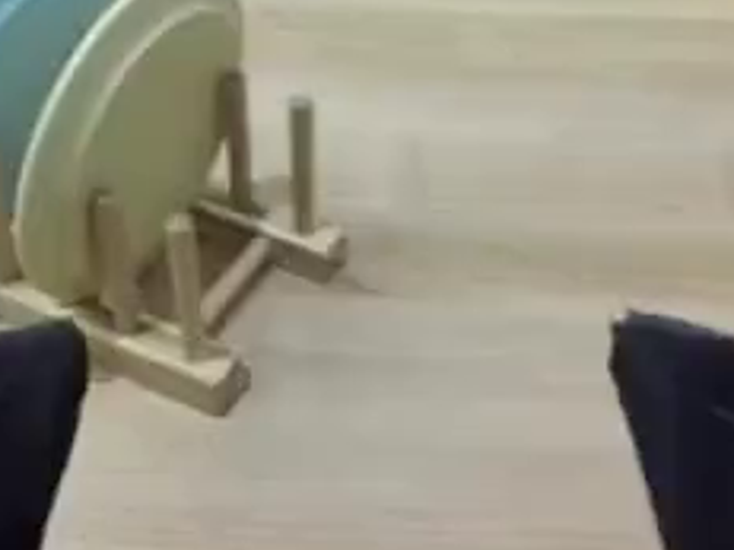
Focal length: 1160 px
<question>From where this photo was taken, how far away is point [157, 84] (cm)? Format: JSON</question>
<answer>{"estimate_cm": 33.9}</answer>
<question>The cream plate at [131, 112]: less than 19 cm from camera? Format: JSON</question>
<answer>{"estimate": false}</answer>
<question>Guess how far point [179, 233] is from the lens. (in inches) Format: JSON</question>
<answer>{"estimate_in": 12.9}</answer>
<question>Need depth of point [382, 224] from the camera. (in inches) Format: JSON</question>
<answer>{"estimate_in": 17.0}</answer>
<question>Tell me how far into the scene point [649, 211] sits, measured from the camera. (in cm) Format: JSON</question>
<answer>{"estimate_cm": 44.1}</answer>
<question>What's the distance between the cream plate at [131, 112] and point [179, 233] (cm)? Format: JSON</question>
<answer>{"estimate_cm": 3.8}</answer>
